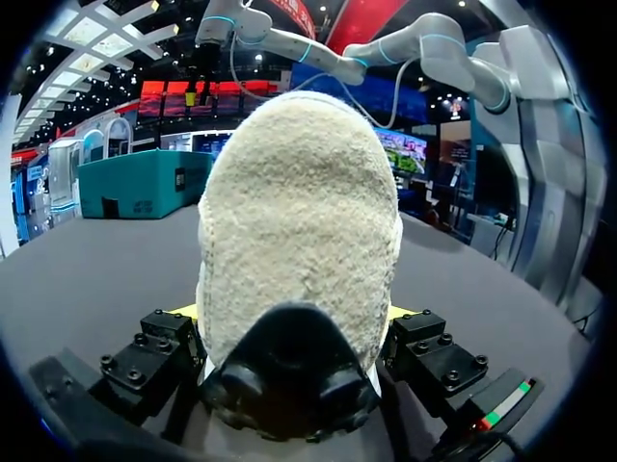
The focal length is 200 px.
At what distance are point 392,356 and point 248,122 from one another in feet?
0.343

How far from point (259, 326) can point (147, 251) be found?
248 mm

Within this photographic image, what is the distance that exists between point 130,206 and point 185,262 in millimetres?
274

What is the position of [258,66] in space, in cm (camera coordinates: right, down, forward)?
(-115.0, -433.9, 402.2)

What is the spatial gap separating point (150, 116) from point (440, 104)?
6895mm

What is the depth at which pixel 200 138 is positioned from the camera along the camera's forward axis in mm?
4486

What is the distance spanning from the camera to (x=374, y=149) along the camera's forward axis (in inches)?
2.39

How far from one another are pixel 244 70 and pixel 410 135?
14.720 feet

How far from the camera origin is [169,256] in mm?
206

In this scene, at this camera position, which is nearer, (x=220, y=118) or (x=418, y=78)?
(x=418, y=78)

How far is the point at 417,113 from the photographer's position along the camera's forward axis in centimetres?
236.0

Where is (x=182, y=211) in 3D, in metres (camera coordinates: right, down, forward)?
(-0.273, -0.044, 0.408)

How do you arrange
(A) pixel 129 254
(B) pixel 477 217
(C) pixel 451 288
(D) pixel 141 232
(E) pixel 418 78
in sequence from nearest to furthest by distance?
(C) pixel 451 288
(A) pixel 129 254
(D) pixel 141 232
(B) pixel 477 217
(E) pixel 418 78

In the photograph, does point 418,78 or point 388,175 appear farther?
point 418,78

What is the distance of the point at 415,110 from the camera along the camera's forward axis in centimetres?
234.0

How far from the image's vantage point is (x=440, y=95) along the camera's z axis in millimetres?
2588

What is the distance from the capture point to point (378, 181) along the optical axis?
0.199ft

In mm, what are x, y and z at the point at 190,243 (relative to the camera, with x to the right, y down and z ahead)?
(-151, 18, 246)

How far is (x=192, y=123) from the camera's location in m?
4.249

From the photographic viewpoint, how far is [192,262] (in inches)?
7.90

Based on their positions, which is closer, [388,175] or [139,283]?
[388,175]

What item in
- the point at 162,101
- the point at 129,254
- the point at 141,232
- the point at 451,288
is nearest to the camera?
the point at 451,288

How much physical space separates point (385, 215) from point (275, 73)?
5.892 m
